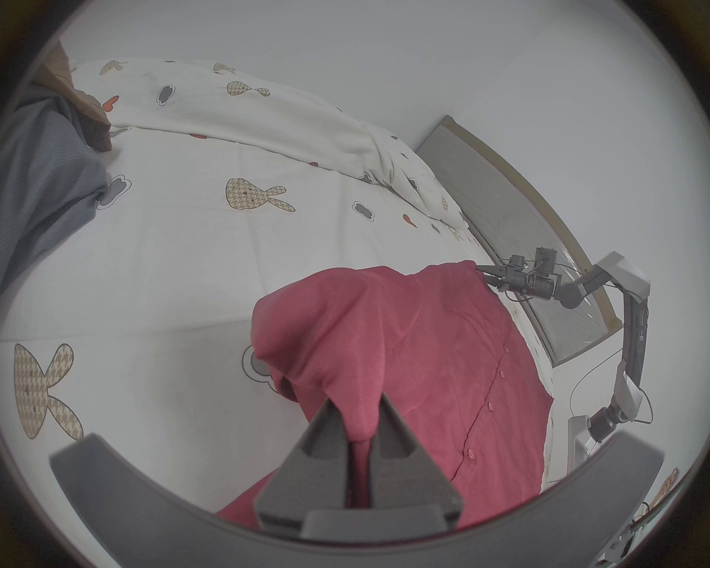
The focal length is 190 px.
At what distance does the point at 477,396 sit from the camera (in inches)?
7.83

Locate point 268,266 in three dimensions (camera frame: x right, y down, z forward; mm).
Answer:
(-73, -15, 153)

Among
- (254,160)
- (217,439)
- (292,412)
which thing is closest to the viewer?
(217,439)

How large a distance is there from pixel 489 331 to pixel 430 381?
23.1 centimetres

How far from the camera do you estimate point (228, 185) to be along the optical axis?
179mm

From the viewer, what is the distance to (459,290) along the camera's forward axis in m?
0.338

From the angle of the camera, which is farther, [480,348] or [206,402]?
[480,348]

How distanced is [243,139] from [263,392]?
0.361m

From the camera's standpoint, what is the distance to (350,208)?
0.961 ft

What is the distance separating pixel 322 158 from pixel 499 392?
51.2cm

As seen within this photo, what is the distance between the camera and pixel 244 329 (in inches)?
4.57

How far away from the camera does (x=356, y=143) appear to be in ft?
1.152

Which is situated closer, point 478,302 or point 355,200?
point 355,200

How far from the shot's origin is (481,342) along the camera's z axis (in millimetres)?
282

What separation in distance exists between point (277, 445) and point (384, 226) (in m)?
0.320

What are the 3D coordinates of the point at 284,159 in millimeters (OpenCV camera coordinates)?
(-120, -213, 279)

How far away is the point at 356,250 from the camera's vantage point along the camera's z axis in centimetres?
23.3

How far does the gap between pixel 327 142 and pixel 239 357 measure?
1.297 feet

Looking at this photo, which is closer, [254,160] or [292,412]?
[292,412]

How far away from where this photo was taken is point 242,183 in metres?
0.192

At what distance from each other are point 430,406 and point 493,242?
991 millimetres

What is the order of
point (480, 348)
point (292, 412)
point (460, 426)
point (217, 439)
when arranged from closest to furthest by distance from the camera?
point (217, 439)
point (292, 412)
point (460, 426)
point (480, 348)

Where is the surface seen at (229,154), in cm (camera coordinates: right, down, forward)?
(-17.9, -18.7, 21.1)
